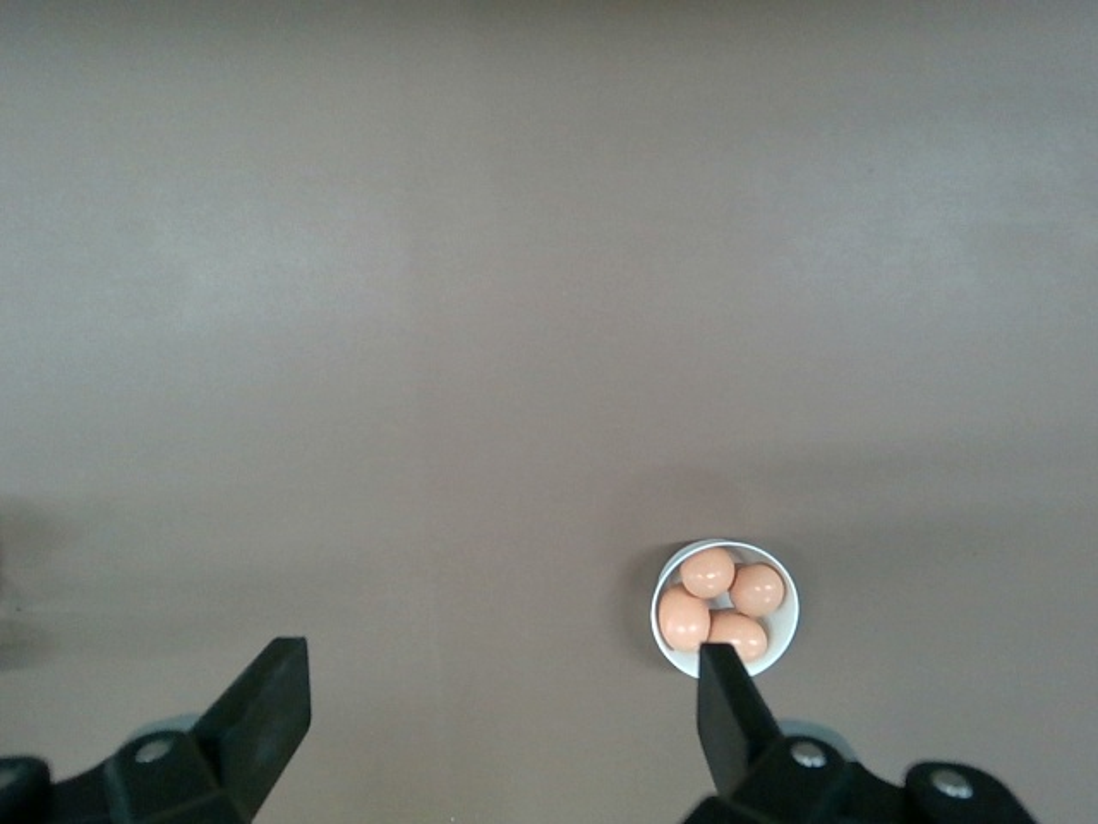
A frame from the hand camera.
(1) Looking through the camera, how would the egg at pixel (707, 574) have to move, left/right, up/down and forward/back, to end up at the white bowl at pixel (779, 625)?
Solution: 6.3 centimetres right, then 4.6 centimetres down, then 1.7 centimetres forward
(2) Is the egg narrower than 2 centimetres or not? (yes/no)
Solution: no
